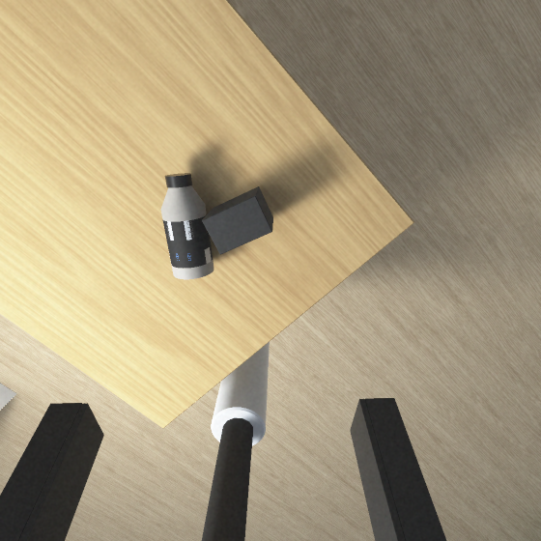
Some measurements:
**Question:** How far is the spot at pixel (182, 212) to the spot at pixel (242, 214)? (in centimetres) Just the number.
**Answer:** 7

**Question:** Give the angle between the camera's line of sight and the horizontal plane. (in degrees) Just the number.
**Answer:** 68

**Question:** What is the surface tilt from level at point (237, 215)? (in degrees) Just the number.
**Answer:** 0

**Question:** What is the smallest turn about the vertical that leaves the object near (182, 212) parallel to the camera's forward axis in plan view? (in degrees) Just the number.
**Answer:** 7

